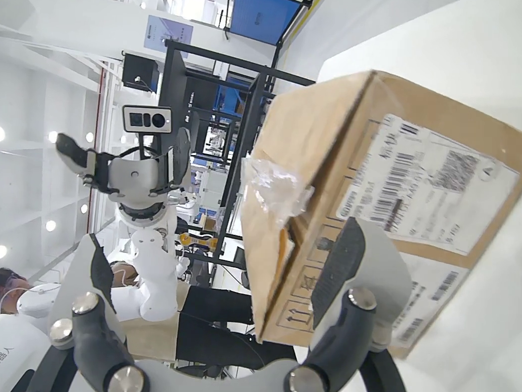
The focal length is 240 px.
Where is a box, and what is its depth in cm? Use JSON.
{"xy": [385, 151], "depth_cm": 16.3}
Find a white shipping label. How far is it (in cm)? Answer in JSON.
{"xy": [423, 186], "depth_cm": 17.3}
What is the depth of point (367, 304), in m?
0.07
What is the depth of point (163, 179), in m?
0.28
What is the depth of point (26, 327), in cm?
43.7
